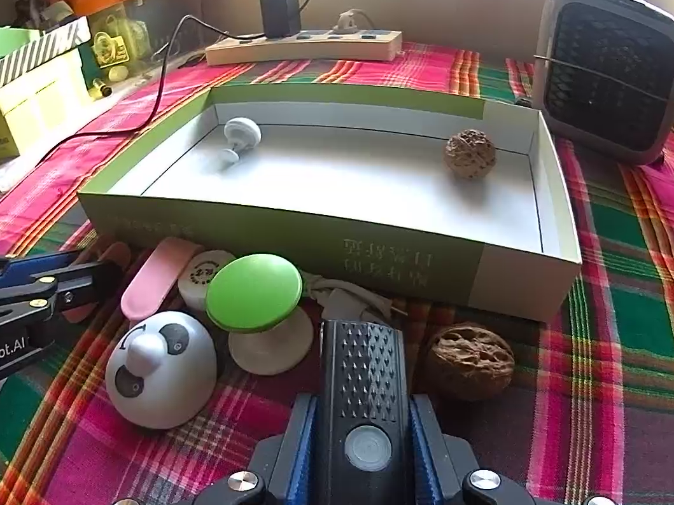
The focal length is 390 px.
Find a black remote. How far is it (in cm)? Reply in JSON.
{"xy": [362, 476], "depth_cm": 9.7}
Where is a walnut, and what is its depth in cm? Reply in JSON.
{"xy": [468, 155], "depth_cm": 19.3}
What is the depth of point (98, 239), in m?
0.188
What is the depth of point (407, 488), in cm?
9.7
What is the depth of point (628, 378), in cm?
13.1
